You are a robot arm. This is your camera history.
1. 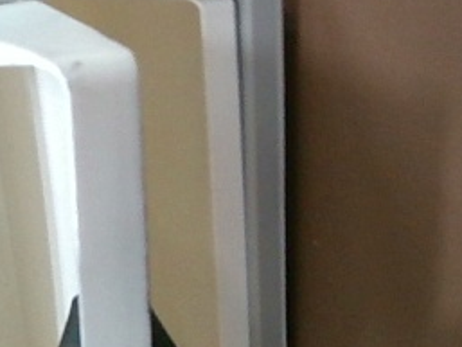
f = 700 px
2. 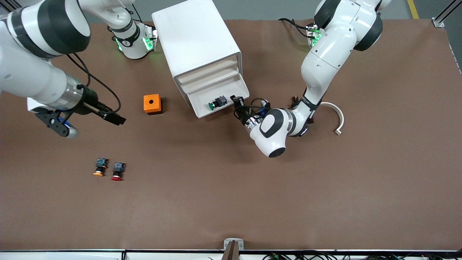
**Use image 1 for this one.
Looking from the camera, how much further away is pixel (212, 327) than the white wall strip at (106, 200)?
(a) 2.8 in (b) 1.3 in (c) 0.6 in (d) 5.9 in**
d

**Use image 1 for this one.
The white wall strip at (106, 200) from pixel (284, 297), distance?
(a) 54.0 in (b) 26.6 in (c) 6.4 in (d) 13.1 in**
c

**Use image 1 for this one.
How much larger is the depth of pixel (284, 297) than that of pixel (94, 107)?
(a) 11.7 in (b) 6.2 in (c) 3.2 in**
b

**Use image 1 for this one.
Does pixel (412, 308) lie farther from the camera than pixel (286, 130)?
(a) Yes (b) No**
b

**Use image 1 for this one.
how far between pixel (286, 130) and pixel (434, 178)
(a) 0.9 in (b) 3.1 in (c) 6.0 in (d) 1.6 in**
b

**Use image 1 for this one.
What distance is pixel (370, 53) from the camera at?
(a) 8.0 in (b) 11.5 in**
a

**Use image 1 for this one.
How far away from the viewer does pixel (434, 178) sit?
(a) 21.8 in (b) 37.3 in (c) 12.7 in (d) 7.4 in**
d

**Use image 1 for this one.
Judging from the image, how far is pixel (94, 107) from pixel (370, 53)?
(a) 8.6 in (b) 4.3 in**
b

